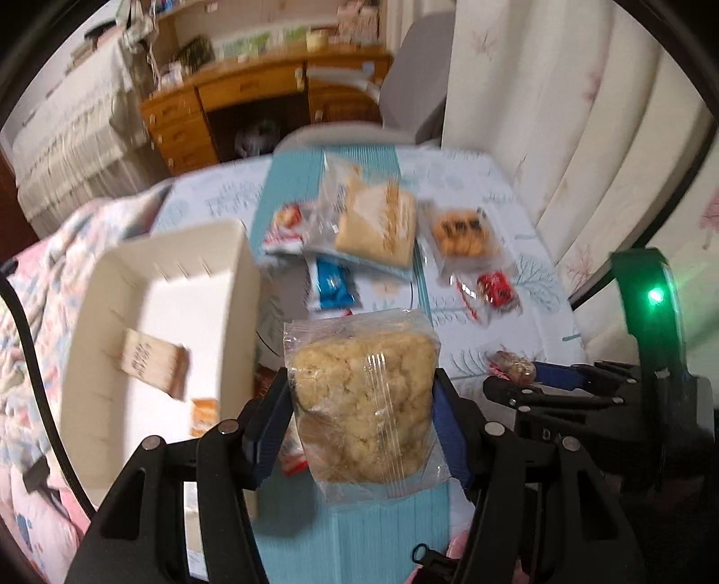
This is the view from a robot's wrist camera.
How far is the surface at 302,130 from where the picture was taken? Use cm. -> 45.2 centimeters
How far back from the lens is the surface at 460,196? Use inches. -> 15.8 inches
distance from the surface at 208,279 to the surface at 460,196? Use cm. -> 39.6 centimeters
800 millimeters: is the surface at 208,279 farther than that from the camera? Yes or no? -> no
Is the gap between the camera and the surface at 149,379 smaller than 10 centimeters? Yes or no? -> no
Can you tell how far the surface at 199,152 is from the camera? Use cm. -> 107.1 centimeters
